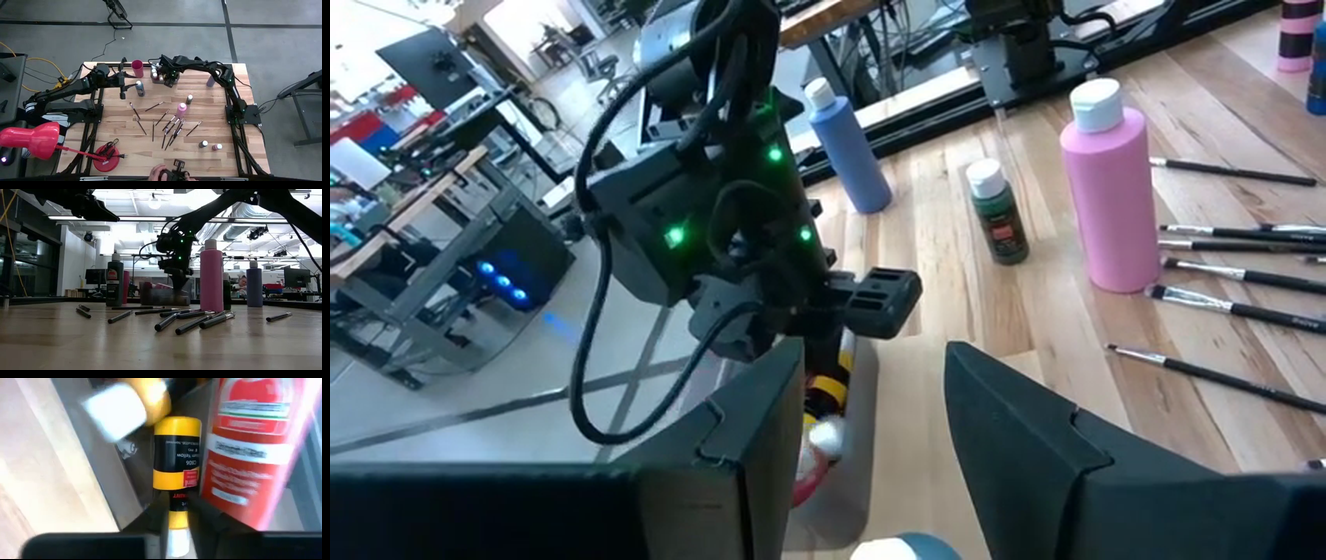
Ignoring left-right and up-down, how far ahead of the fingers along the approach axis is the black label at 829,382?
about 228 mm

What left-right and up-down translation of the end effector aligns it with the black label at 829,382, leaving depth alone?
left 13 mm, down 139 mm

